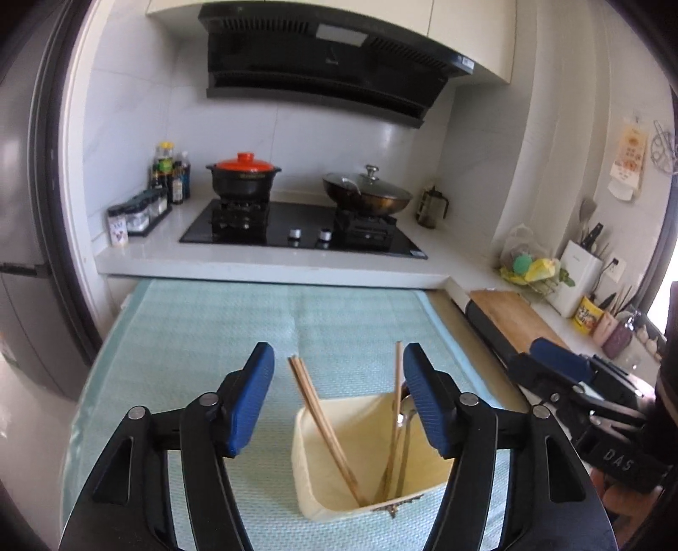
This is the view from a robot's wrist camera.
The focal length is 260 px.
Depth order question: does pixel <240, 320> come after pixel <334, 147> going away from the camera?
Nope
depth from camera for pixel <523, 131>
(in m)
In camera coordinates, pixel <523, 131> has a depth of 0.614 m.
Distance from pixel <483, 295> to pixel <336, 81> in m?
The distance of pixel <336, 81> from pixel <483, 295> is about 0.868 m.
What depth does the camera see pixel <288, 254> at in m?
Judging by eye, pixel <288, 254> is 0.671 m from the camera.
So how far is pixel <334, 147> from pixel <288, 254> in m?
Going straight from pixel <334, 147> to pixel <288, 254> covers 0.615 m.
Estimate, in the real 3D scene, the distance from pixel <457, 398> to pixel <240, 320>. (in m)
Measured point to point, pixel <457, 398> and pixel <240, 320> are 0.490 m apart.
